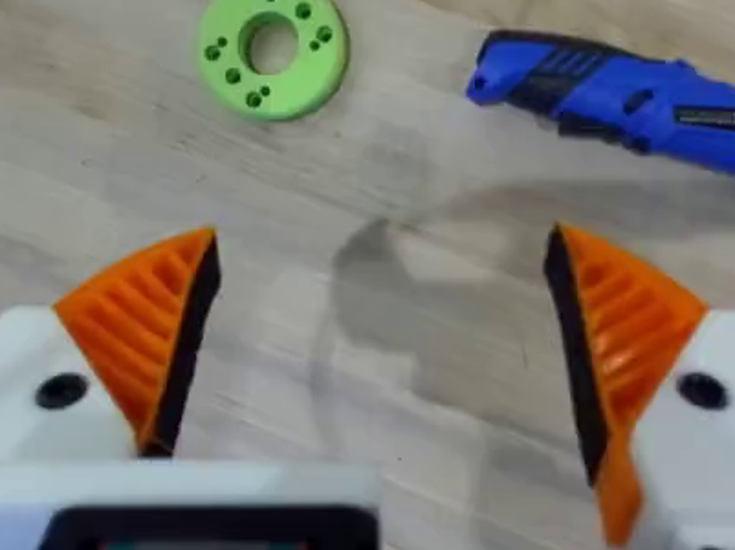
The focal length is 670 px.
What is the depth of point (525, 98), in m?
0.371
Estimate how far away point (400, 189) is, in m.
0.410
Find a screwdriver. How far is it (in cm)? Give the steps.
Location: (658, 109)
Edge pixels: (667, 156), (689, 65)
Span in the image = √((689 - 667)² + (156 - 65)²) = 94 px
Actual span ≈ 5.0 cm
Distance = focal length · actual span / span in the image = 670 · 5.0 / 94 = 35.6 cm
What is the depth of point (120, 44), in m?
0.430
